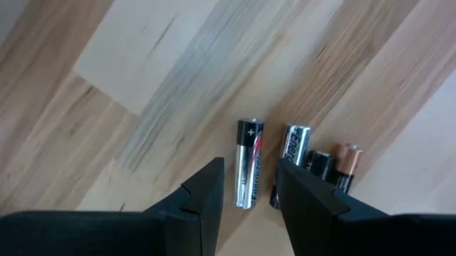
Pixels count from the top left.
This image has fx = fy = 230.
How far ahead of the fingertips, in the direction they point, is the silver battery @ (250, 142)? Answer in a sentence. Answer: Measured along the approach axis, the fingertips are short of the silver battery @ (250, 142) by 1.8 cm.
